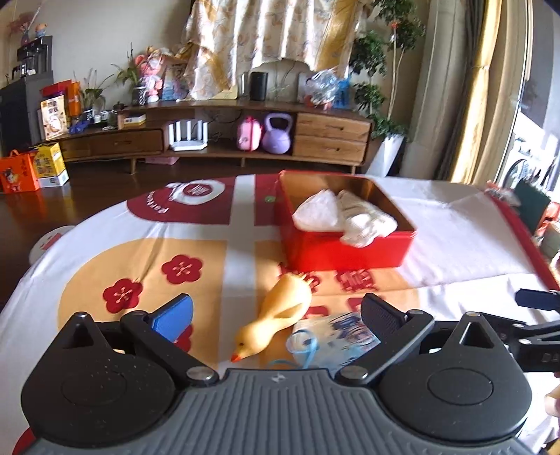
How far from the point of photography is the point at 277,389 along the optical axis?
54 mm

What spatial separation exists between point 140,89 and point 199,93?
1.344ft

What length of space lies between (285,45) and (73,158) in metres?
1.68

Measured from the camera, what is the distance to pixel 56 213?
3.851 ft

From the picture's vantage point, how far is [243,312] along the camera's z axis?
272mm

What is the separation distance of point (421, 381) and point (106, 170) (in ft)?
6.93

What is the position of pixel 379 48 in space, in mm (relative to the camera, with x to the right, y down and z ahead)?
(673, -1211, 1300)

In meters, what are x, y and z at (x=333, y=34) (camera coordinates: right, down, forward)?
(0.388, -1.360, 1.379)

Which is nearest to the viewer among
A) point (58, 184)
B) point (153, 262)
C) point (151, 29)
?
point (153, 262)

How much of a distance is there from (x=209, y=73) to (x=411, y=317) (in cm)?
183.0

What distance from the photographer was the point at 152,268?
1.012ft

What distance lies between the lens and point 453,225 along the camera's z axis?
0.49 meters

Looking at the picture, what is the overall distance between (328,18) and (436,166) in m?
1.32

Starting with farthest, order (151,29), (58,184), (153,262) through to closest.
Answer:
1. (58,184)
2. (151,29)
3. (153,262)

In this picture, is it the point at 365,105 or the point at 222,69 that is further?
the point at 365,105

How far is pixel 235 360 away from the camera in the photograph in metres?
0.22

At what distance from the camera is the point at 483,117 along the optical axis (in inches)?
48.59

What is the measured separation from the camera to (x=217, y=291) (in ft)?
0.96

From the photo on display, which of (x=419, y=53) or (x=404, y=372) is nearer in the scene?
(x=404, y=372)

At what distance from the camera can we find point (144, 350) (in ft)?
0.23

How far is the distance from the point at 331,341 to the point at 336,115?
5.243 ft

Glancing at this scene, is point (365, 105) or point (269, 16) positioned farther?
point (365, 105)

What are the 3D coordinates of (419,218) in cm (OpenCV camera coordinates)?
(29.6, -3.1, 48.9)
